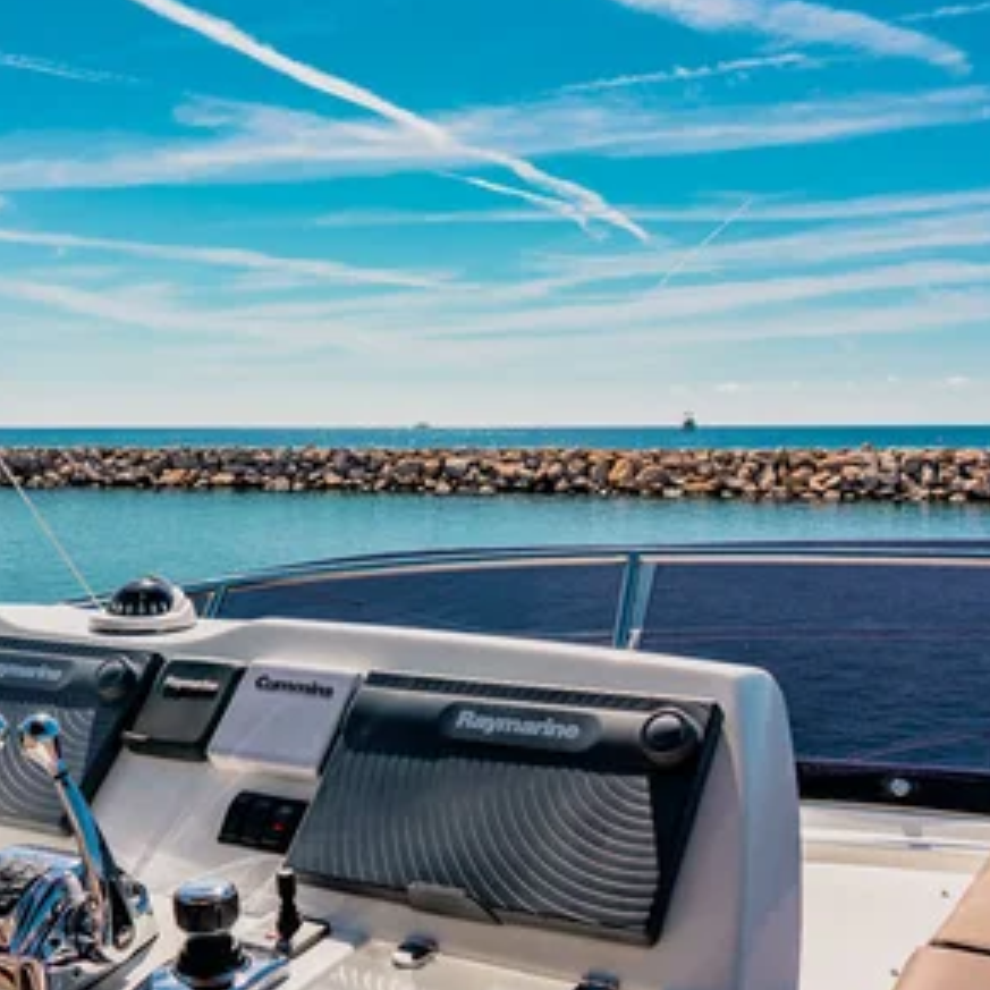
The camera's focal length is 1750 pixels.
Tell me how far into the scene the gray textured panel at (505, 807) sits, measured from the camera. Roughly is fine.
It's about 1.62 meters away.
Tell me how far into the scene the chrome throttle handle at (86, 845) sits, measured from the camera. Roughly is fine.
It's about 1.47 meters away.
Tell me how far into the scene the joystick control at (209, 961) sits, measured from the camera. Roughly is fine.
It's about 1.42 meters away.
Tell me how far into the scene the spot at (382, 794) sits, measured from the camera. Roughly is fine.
It's about 1.70 meters away.
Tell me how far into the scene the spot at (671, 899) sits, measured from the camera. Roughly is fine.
It's about 1.51 meters away.
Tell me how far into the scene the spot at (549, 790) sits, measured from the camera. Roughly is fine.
It's about 1.61 meters away.
